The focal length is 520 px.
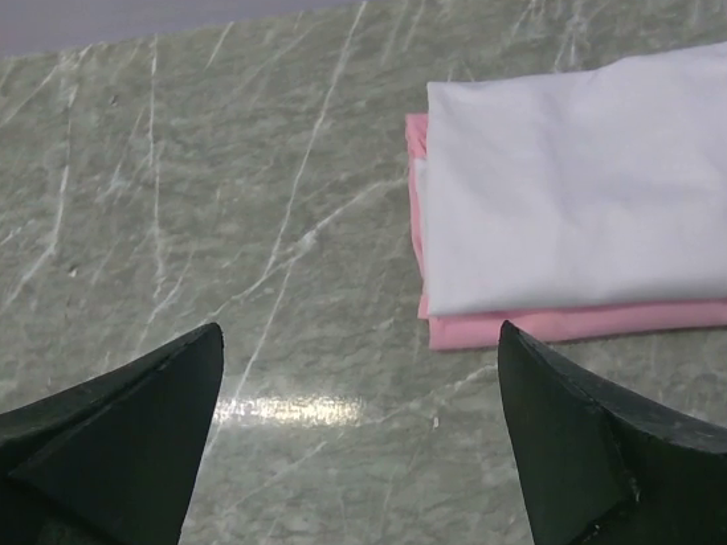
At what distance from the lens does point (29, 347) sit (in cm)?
47.7

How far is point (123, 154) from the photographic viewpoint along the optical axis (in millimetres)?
536

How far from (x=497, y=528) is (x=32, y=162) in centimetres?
57.3

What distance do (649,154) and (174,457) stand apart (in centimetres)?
38.3

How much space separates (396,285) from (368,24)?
284 mm

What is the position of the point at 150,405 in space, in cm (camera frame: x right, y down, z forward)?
(-4.2, 2.6, 10.4)

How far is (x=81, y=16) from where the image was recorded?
58.1 cm

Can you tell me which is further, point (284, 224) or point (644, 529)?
point (284, 224)

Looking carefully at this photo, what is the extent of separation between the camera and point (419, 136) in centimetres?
43.7

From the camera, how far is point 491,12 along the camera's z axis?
498 millimetres

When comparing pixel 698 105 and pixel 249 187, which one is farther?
pixel 249 187

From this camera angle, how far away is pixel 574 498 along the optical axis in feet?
0.296

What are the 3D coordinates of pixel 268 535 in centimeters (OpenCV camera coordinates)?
(-6.8, 18.9, 37.4)

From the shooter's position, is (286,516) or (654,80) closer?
(286,516)

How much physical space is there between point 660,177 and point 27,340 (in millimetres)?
547

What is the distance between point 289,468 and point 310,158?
0.885 ft

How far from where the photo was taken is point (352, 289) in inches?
16.82

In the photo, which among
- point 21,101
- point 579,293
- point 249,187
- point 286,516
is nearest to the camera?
point 579,293

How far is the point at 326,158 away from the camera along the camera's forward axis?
1.572ft

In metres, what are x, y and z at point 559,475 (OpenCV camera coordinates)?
(0.037, 0.039, 0.098)

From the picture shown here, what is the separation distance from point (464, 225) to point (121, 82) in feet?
1.421

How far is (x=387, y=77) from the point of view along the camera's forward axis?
1.632ft

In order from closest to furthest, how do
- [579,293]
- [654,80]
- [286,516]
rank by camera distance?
[579,293]
[286,516]
[654,80]
